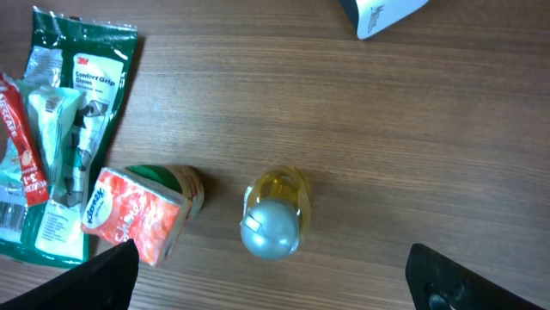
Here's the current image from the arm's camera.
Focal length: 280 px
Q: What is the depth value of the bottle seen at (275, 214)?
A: The bottle seen at (275, 214) sits about 14.6 cm away.
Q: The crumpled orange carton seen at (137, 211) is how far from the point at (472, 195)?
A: 31.7 cm
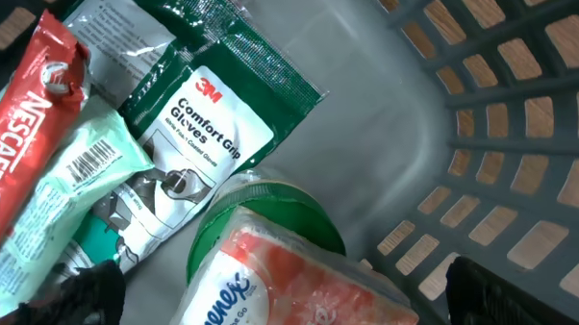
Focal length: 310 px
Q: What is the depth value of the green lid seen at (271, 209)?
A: The green lid seen at (271, 209) sits about 11.9 cm away.
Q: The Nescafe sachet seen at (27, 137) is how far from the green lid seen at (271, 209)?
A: 11.9 cm
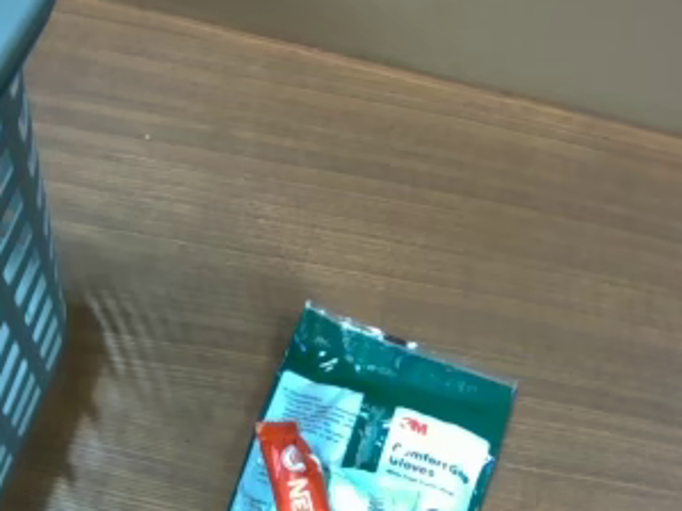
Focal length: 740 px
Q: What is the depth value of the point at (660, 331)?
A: The point at (660, 331) sits about 49.3 cm away.
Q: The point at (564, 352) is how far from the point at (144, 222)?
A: 28.3 cm
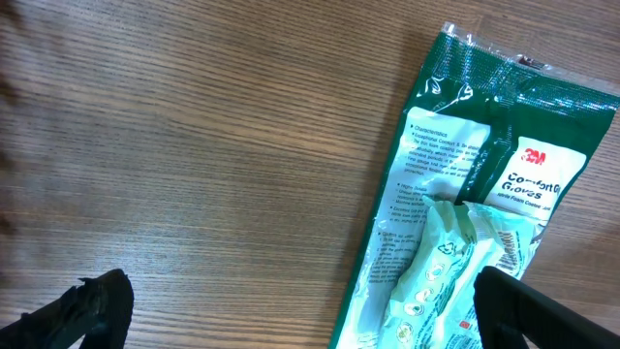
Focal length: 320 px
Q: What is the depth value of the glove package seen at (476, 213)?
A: The glove package seen at (476, 213) sits about 18.6 cm away.
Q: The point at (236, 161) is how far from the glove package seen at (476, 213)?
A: 14.4 cm
